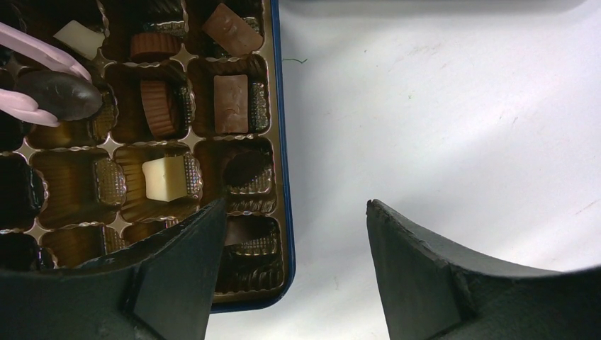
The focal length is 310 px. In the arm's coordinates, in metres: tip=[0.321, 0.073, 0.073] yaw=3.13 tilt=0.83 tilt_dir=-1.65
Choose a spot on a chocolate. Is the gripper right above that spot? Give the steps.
Chocolate: pixel (232, 33)
Going straight down, the gripper lands at: (294, 201)
Gap right in the image: about -0.035 m
Gap up in the image: about 0.095 m
Image right, in the arm's axes = (cos(yaw), sin(yaw)) = (cos(3.13), sin(3.13)) = (-1.000, 0.012)
Image up, in the arm's axes = (-sin(yaw), cos(yaw)) = (-0.012, -1.000)
Move = gap right * image right + gap up * image up = -0.035 * (-1.000, 0.012) + 0.095 * (-0.012, -1.000) = (0.034, -0.095) m
Goal = tip + move = (0.321, 0.073) + (0.034, -0.095) = (0.355, -0.022) m
Length of the move = sqrt(0.034^2 + (-0.095)^2) = 0.101 m
Lined up (within 0.02 m)? 0.101 >= 0.02, so no
